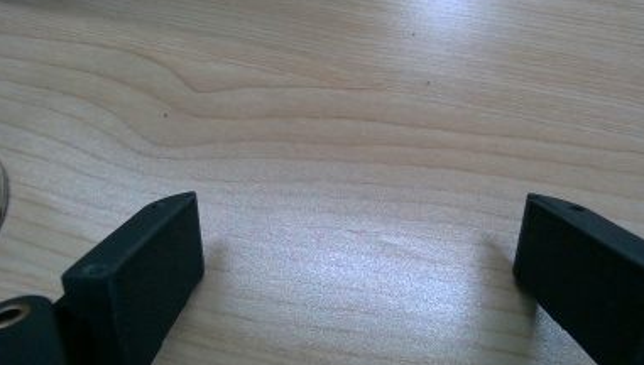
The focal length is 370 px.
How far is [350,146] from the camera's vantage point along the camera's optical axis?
120 mm

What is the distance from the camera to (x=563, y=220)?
7.2cm

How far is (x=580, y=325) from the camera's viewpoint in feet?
0.22

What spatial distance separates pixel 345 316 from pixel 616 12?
166mm

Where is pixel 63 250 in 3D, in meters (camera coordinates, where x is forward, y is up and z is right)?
(0.103, -0.019, -0.073)

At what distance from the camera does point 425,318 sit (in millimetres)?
94

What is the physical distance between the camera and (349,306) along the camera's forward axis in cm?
9.5

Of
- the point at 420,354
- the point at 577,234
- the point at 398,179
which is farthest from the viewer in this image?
the point at 398,179

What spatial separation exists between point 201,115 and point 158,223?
6.4 cm

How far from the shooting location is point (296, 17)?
0.495 feet

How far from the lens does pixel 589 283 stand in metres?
0.07

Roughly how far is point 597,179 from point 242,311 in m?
0.11

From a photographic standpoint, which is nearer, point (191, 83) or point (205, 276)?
point (205, 276)

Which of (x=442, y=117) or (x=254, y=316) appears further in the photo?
(x=442, y=117)

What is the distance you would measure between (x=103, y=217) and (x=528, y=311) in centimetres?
12.1

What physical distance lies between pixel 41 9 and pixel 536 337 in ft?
0.70

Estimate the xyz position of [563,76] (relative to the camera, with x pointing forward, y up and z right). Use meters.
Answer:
(0.134, 0.039, 0.089)

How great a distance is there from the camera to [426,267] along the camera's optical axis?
100 millimetres

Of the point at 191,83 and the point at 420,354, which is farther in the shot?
the point at 191,83

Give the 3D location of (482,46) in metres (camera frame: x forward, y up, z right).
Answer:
(0.142, 0.053, 0.062)

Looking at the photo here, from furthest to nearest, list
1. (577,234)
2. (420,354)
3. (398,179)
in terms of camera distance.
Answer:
(398,179)
(420,354)
(577,234)

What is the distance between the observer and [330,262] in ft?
0.33

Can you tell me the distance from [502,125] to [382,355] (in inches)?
3.33
